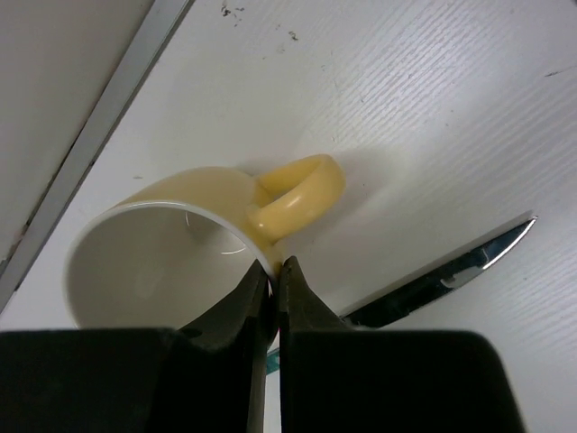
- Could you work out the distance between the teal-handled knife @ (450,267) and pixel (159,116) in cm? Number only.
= 21
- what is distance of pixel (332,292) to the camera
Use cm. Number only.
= 23
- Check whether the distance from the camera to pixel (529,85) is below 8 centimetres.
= No
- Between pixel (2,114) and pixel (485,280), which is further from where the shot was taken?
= pixel (2,114)
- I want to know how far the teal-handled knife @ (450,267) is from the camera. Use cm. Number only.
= 20
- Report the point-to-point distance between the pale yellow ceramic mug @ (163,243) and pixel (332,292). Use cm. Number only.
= 11
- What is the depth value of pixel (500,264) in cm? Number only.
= 19
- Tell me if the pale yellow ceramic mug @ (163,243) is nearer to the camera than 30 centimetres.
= Yes
